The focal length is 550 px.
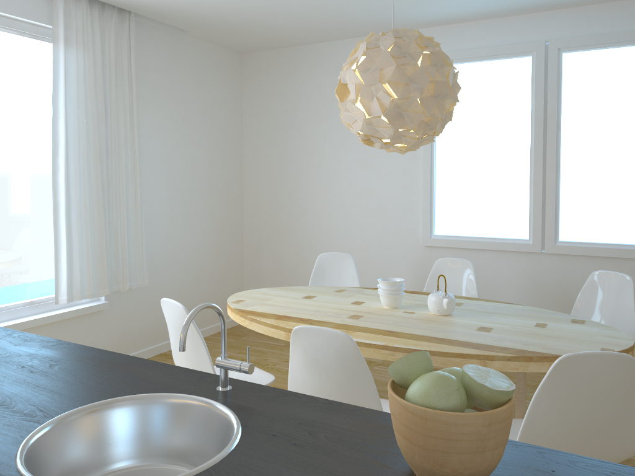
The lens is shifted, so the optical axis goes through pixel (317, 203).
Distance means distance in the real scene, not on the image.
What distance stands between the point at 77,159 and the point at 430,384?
3447mm

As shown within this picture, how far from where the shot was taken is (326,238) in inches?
200

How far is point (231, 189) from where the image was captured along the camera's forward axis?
211 inches

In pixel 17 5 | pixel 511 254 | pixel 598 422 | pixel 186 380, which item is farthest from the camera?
pixel 511 254

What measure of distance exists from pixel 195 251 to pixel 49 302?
141 cm

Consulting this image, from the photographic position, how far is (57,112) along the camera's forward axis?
3667 millimetres

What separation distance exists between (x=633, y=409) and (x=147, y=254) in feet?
11.7

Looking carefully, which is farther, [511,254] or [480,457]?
[511,254]

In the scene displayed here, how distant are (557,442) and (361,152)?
3323 millimetres

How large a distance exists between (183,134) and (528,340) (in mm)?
3346

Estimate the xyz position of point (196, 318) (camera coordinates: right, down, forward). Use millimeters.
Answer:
(-1089, 1038, 4957)

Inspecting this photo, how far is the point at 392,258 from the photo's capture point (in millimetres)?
4761

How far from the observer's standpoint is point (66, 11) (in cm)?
371

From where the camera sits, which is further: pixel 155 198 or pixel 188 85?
pixel 188 85

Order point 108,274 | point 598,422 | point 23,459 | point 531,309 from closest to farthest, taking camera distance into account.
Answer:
point 23,459 < point 598,422 < point 531,309 < point 108,274

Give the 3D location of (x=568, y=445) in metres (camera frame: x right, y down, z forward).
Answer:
(0.83, 0.80, 1.81)

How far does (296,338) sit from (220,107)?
11.5ft

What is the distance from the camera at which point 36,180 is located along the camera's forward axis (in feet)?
12.1

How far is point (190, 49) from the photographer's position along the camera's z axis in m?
4.81

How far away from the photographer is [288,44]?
5085 millimetres

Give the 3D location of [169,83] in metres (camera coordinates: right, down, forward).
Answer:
(-1.24, -1.00, 4.60)

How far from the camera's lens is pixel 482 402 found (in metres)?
0.86

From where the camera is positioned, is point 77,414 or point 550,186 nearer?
point 77,414
